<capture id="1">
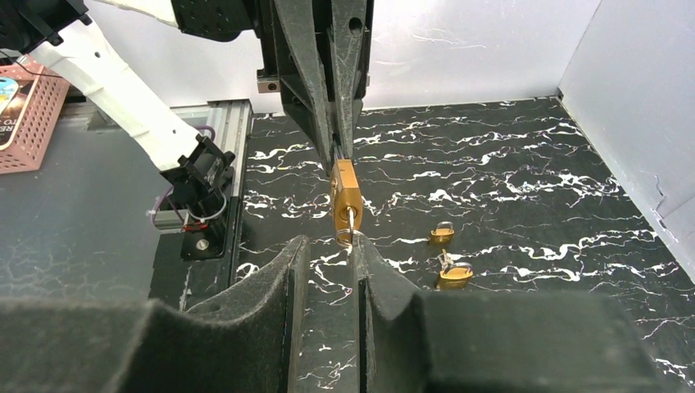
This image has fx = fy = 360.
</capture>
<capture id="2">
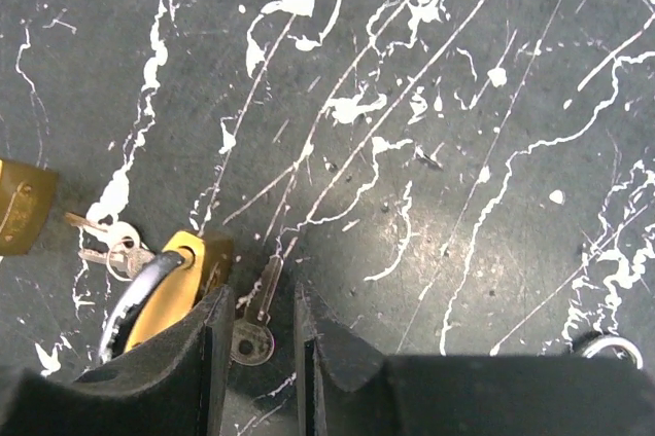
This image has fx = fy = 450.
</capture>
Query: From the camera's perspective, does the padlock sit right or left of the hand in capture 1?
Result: right
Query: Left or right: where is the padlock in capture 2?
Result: left
